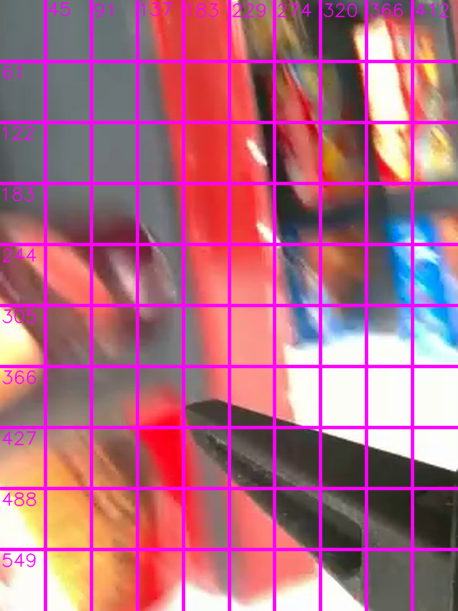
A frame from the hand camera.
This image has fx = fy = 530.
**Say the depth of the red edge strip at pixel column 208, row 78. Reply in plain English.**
The red edge strip at pixel column 208, row 78 sits 221 millimetres from the camera.

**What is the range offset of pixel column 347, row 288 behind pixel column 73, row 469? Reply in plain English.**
Along the viewing axis, pixel column 347, row 288 lies beyond pixel column 73, row 469 by 330 millimetres.

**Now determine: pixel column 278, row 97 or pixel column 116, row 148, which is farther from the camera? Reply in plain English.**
Of pixel column 278, row 97 and pixel column 116, row 148, the more distant from the viewpoint is pixel column 278, row 97.

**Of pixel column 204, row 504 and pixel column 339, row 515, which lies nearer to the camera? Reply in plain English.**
In the depth comparison of pixel column 204, row 504 and pixel column 339, row 515, the closer one is pixel column 339, row 515.

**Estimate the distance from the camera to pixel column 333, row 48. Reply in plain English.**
The range from the camera to pixel column 333, row 48 is 493 millimetres.

